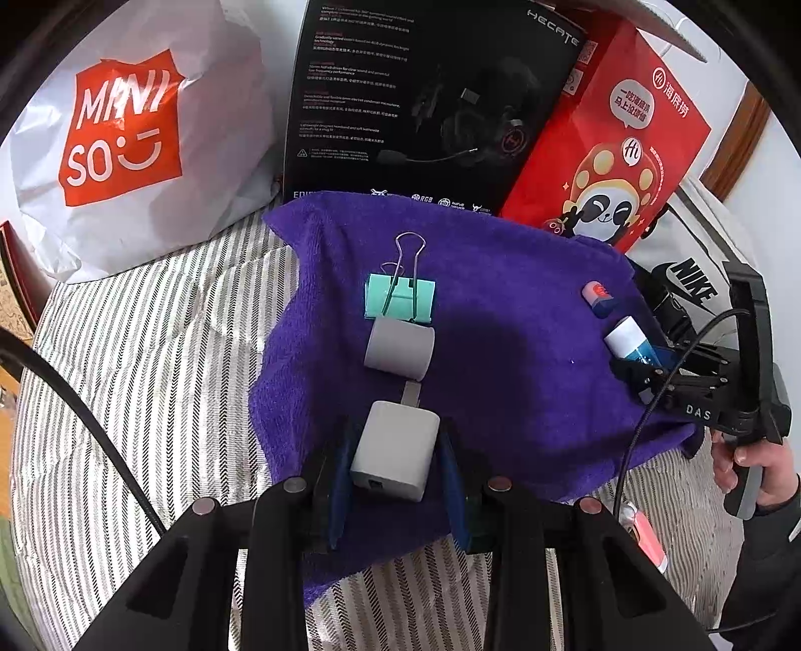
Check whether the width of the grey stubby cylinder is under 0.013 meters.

No

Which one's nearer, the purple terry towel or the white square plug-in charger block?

Comparing how far the purple terry towel and the white square plug-in charger block are from the camera, the nearer is the white square plug-in charger block.

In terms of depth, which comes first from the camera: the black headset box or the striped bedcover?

In this photo, of the black headset box and the striped bedcover, the one closer to the camera is the striped bedcover.

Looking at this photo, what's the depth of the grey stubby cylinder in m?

From the viewpoint of this photo, the grey stubby cylinder is 0.151 meters away.

